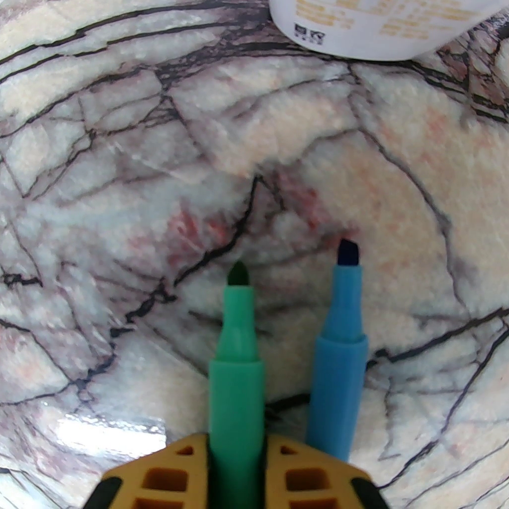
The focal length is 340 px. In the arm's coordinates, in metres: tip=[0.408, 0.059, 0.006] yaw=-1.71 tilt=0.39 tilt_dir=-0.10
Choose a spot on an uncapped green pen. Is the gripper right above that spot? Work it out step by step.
Uncapped green pen: at (236, 348)
Going straight down, the gripper lands at: (245, 423)
Offset right in the picture ~ -0.003 m
Offset up in the picture ~ 0.027 m
Picture right, in the arm's axes = (cos(yaw), sin(yaw)) = (cos(-1.71), sin(-1.71)) = (-0.139, -0.990)
Picture up, in the arm's axes = (-sin(yaw), cos(yaw)) = (0.990, -0.139)
Move = offset right * picture right + offset up * picture up = -0.003 * (-0.139, -0.990) + 0.027 * (0.990, -0.139) = (0.027, -0.001) m
New position = tip + move = (0.408, 0.059) + (0.027, -0.001) = (0.435, 0.058) m
Distance to move = sqrt(0.027**2 + (-0.001)**2) = 0.027 m
Lined up (within 0.02 m)? 0.027 >= 0.02, so no
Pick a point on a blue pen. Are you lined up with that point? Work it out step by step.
Blue pen: at (339, 358)
Going straight down, the gripper lands at: (245, 423)
Offset right in the picture ~ 0.024 m
Offset up in the picture ~ 0.024 m
Picture right, in the arm's axes = (cos(yaw), sin(yaw)) = (cos(-1.71), sin(-1.71)) = (-0.139, -0.990)
Picture up, in the arm's axes = (-sin(yaw), cos(yaw)) = (0.990, -0.139)
Move = offset right * picture right + offset up * picture up = 0.024 * (-0.139, -0.990) + 0.024 * (0.990, -0.139) = (0.020, -0.027) m
New position = tip + move = (0.408, 0.059) + (0.020, -0.027) = (0.428, 0.032) m
Distance to move = sqrt(0.020**2 + (-0.027)**2) = 0.034 m
Lined up (within 0.02 m)? 0.034 >= 0.02, so no
